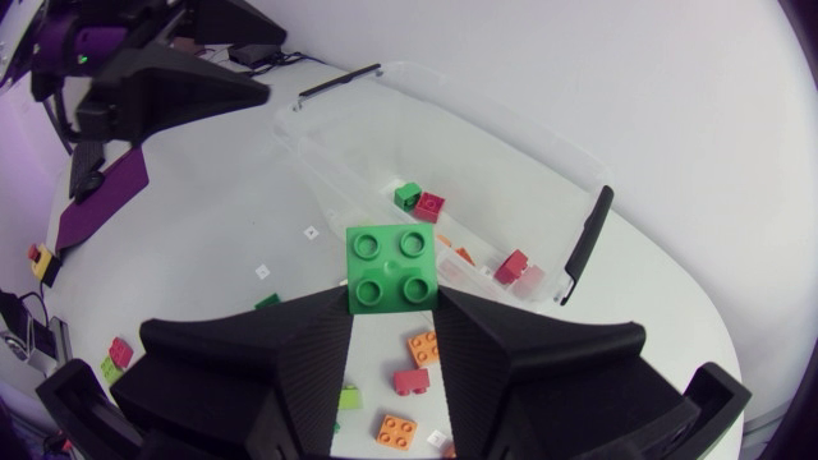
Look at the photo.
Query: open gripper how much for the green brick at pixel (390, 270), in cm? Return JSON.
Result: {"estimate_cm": 3.0}
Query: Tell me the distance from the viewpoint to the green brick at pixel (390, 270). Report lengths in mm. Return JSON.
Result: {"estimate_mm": 97}
